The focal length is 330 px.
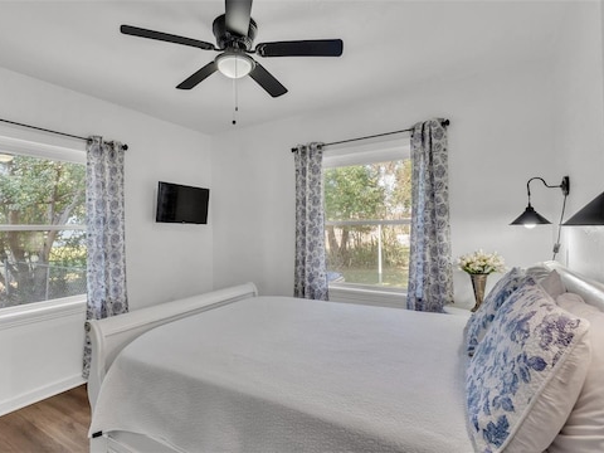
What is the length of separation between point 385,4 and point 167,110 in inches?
90.0

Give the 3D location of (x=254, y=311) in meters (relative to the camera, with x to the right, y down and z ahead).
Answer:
(-0.35, 0.60, 2.30)

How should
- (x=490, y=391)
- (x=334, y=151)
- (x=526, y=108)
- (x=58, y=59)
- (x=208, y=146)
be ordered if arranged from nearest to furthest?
(x=490, y=391) → (x=58, y=59) → (x=526, y=108) → (x=334, y=151) → (x=208, y=146)

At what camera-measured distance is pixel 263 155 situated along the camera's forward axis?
380 cm

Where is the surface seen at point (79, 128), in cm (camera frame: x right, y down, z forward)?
(-202, -89, 275)

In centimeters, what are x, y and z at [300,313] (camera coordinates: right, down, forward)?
(-3, 60, 228)

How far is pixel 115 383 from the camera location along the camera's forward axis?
1.50 m

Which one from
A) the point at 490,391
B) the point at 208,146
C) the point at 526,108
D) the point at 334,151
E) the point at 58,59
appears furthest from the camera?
the point at 208,146

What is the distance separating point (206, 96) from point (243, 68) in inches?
51.8

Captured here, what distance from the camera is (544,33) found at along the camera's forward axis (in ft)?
7.65

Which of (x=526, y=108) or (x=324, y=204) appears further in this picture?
(x=324, y=204)

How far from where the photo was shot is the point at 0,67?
2232 mm

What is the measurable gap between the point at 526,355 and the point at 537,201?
211 cm

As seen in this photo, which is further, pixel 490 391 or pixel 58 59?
pixel 58 59

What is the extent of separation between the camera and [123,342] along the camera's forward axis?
172 centimetres

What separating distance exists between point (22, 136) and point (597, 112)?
360 cm

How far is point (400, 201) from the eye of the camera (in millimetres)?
3260

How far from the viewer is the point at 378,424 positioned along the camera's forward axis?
108 cm

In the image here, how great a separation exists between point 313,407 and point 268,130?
10.4 feet

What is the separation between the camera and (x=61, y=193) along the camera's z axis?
2735mm

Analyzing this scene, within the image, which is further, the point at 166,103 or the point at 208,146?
the point at 208,146

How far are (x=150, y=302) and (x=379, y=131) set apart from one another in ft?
9.50

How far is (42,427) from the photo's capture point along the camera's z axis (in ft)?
6.71
